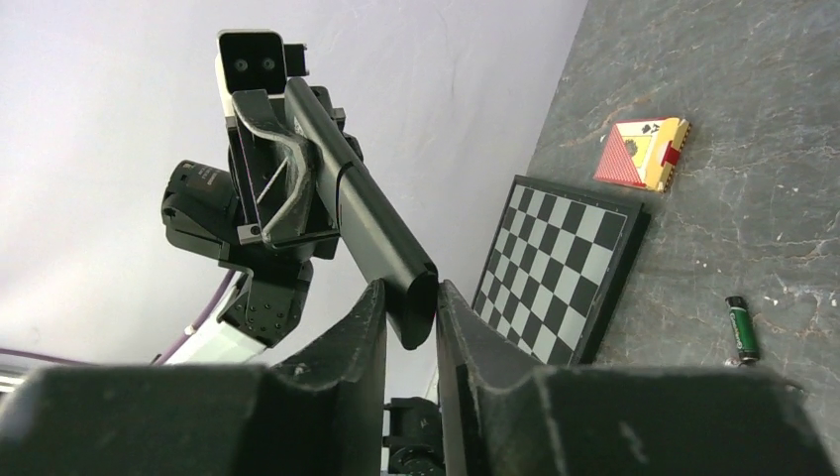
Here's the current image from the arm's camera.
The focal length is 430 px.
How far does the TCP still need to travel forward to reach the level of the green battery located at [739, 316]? 5.8 centimeters.
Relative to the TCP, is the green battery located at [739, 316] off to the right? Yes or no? Yes.
